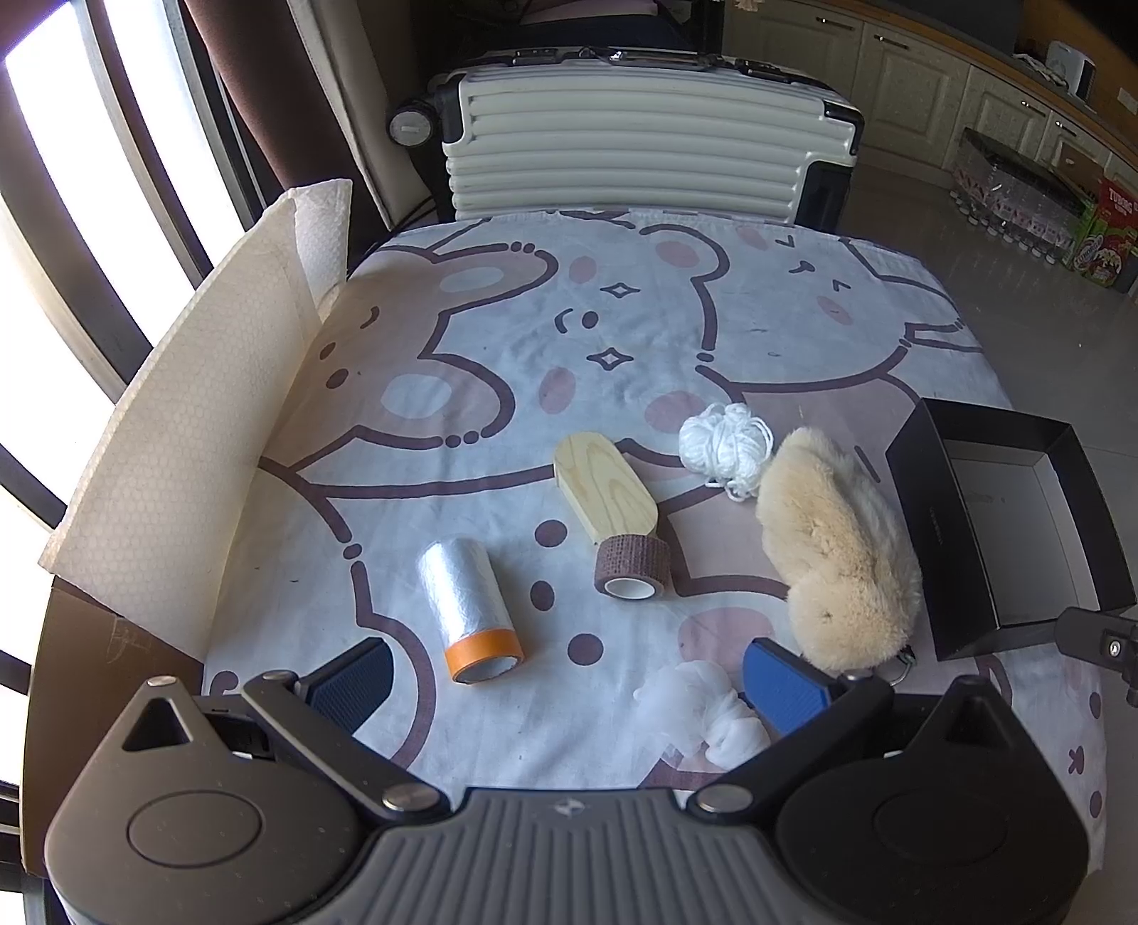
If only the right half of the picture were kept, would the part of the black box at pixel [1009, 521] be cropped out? no
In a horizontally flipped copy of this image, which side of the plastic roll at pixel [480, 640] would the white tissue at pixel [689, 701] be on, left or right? left
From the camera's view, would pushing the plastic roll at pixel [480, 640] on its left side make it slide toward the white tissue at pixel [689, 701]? yes
